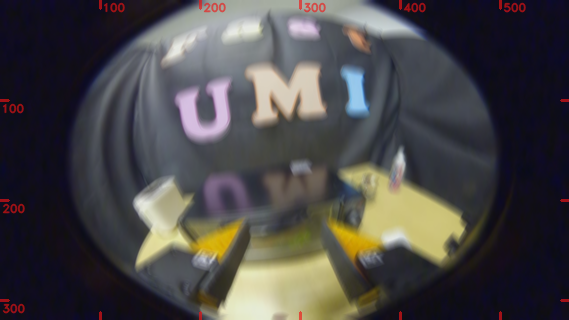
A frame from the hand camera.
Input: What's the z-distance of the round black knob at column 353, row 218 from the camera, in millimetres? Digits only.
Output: 220
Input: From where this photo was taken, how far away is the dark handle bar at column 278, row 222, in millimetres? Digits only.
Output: 193
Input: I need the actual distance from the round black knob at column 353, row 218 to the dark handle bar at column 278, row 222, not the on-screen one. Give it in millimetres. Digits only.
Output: 132
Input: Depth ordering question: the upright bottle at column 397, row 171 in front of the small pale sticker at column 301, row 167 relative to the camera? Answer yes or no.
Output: no
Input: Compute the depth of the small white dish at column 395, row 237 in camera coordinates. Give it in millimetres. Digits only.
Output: 234
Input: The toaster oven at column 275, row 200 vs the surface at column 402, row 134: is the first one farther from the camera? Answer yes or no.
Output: no
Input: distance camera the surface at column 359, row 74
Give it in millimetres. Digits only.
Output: 630
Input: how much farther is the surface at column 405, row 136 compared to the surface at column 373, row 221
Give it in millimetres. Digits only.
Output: 443
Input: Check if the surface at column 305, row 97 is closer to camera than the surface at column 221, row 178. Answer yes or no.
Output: no
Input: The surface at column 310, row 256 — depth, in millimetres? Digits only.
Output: 276
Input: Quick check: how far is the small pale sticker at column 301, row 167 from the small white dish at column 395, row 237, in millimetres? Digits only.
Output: 335
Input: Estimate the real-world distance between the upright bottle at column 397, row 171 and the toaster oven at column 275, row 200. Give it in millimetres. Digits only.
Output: 543
